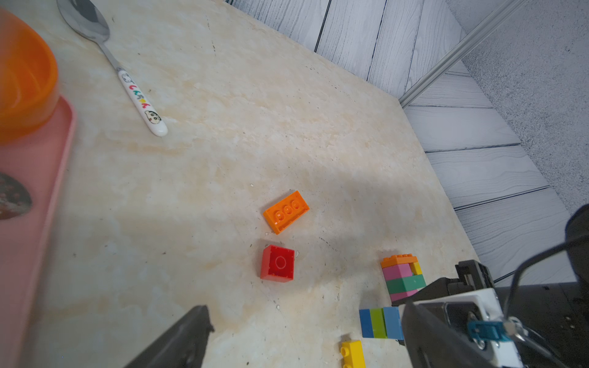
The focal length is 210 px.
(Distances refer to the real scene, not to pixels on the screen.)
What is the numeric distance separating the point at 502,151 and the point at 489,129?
2.85 inches

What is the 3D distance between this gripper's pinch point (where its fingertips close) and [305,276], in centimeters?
17.1

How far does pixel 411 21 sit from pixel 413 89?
0.238 m

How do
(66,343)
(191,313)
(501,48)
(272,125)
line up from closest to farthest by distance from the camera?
1. (191,313)
2. (66,343)
3. (272,125)
4. (501,48)

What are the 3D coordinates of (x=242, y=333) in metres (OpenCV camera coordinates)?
(-0.056, 0.124, 0.197)

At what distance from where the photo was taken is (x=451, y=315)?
136mm

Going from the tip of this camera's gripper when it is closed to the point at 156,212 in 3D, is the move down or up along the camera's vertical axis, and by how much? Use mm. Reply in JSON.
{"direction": "up", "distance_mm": 35}

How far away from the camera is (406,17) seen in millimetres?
582

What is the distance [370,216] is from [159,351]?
368mm

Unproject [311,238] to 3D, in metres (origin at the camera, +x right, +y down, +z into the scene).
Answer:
(0.015, 0.058, 0.290)

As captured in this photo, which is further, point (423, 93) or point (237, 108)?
point (423, 93)

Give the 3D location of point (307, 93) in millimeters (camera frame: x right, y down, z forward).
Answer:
(13, -207, 446)

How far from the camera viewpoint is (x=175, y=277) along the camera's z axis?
0.186m

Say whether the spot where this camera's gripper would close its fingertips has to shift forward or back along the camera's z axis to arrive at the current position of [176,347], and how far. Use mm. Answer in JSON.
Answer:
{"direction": "back", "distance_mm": 27}

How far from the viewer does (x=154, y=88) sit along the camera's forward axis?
0.820 ft

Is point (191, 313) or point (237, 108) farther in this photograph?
point (237, 108)

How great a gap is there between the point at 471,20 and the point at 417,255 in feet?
2.405

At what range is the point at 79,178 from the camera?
0.177m

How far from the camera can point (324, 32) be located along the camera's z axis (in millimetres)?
543

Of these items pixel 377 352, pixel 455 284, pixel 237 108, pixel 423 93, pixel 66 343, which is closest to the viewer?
pixel 66 343

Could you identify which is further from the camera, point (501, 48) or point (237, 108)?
point (501, 48)

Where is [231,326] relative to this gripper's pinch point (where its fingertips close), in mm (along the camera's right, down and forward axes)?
(-67, 65, 99)

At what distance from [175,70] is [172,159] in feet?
0.441

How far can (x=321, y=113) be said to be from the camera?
0.445 m

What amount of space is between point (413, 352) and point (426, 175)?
665mm

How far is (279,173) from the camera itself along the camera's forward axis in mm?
307

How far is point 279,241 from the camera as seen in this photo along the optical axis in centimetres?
26.0
